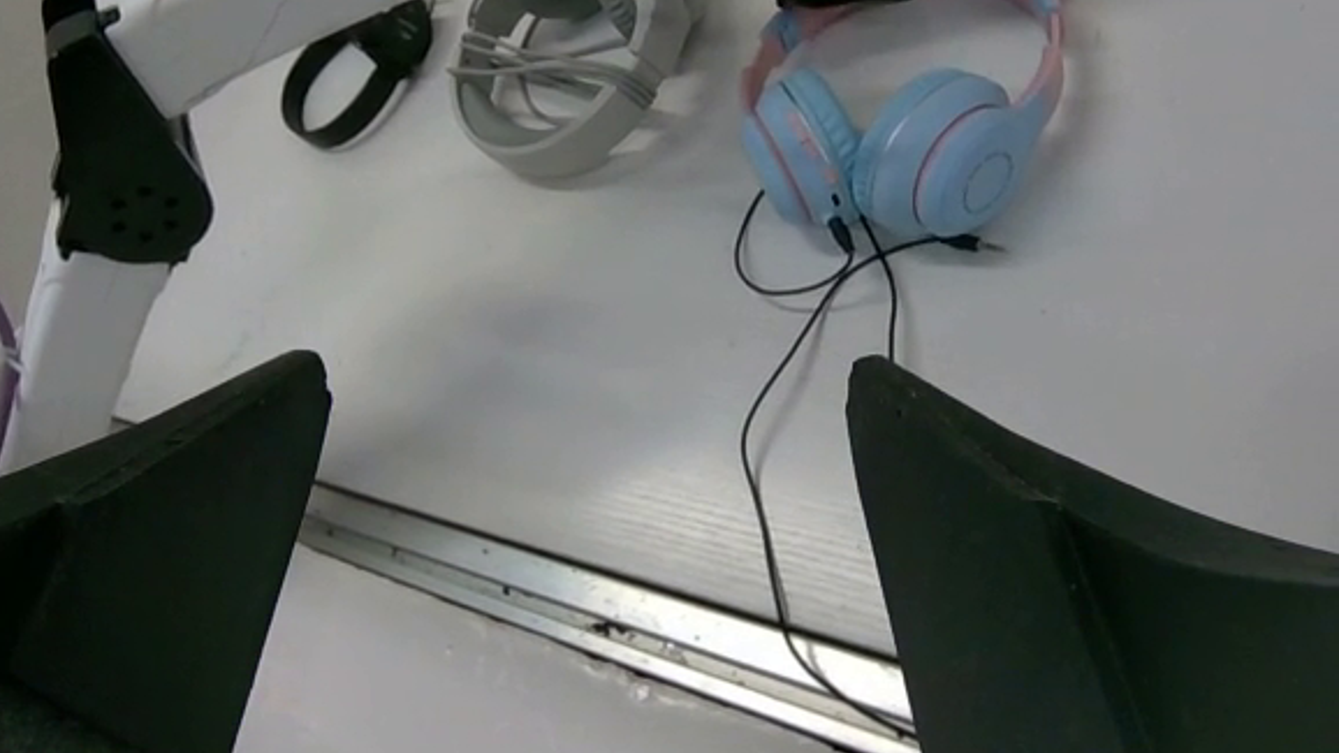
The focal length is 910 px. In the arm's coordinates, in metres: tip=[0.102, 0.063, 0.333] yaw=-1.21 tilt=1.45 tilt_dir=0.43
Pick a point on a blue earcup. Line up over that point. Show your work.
Blue earcup: pixel (909, 135)
Where the gripper would land: (976, 649)
Gap right in the picture: about 0.026 m (measured parallel to the ground, though from here the point appears left of the landing spot)
Gap up in the picture: about 0.222 m
Picture right, in the arm's axes = (cos(yaw), sin(yaw)) = (cos(-1.21), sin(-1.21)) = (0.353, -0.936)
Picture up, in the arm's axes = (-sin(yaw), cos(yaw)) = (0.936, 0.353)
Move = gap right * picture right + gap up * picture up = 0.026 * (0.353, -0.936) + 0.222 * (0.936, 0.353) = (0.217, 0.054) m
Goal = tip + move = (0.102, 0.063) + (0.217, 0.054) = (0.319, 0.117) m
Length of the move = sqrt(0.217^2 + 0.054^2) = 0.224 m
Lined up before the move (within 0.02 m)? 0.224 >= 0.02, so no
